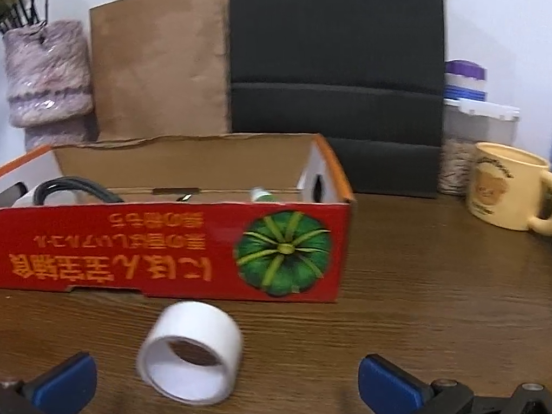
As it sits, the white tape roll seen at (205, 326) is 4.4 cm tall.
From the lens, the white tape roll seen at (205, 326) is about 17.7 cm away.
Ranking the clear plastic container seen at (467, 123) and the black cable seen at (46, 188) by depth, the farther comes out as the clear plastic container.
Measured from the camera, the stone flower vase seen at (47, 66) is 46.4 cm away.
